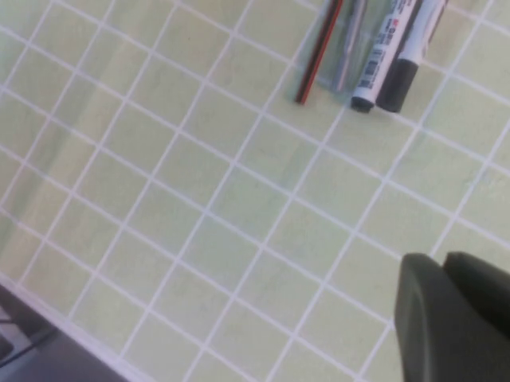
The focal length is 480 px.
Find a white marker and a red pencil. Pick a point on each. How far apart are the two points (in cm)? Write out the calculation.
White marker: pixel (376, 79), depth ≈ 30.9 cm
Red pencil: pixel (328, 27), depth ≈ 33.1 cm
Gap across the image ≈ 4.9 cm
Depth gap = 33.1 − 30.9 = 2.2 cm
Straight-line distance = √(gap across the image² + depth gap²) = √(4.9² + 2.2²) = 5.4 cm
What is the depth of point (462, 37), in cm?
31.6
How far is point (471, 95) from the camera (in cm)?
31.2
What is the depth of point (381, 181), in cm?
31.8
